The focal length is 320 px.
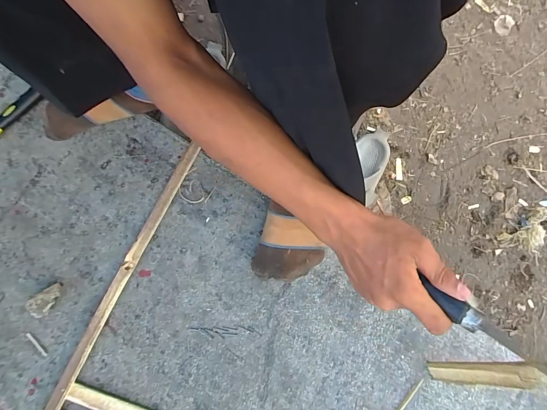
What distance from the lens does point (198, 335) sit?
1.561ft

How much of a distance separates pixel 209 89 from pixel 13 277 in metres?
0.46

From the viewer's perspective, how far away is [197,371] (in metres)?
0.47

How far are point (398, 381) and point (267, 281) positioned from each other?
0.23 metres

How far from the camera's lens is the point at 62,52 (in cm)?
43.0

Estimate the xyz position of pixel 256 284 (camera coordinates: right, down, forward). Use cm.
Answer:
(-2.3, 12.0, 48.9)

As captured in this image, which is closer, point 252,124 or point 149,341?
point 252,124

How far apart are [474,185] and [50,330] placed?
0.91 m

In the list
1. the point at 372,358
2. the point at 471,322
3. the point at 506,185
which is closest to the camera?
the point at 471,322

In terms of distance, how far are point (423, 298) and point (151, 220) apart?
0.40 meters

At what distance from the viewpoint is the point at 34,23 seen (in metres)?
0.40

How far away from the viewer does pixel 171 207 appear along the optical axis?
524mm

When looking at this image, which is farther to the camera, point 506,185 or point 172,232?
point 506,185

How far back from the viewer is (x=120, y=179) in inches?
21.53

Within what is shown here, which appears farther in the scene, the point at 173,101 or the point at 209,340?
the point at 209,340

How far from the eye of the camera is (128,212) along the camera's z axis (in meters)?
0.53

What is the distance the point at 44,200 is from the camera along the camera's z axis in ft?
1.80

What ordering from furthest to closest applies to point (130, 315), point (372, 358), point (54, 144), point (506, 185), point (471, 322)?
point (506, 185) → point (54, 144) → point (130, 315) → point (372, 358) → point (471, 322)

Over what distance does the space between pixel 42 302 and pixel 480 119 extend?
3.286 ft

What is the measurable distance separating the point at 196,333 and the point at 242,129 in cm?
32.3

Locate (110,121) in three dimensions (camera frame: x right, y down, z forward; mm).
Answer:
(-264, -137, 555)

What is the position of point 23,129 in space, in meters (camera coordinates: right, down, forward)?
(-0.410, -0.126, 0.577)

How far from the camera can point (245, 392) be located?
453 millimetres
